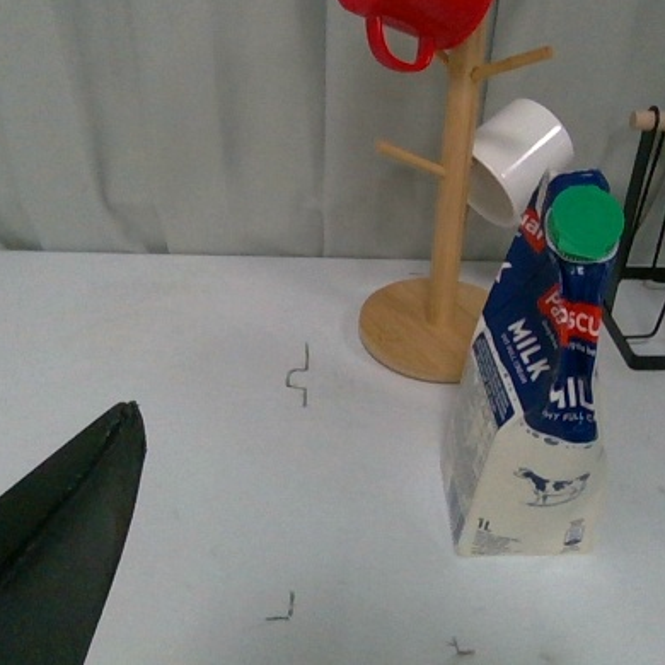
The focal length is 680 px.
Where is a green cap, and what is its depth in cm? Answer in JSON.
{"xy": [584, 222], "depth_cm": 27.7}
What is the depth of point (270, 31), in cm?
50.3
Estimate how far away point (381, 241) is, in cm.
62.6
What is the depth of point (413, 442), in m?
0.45
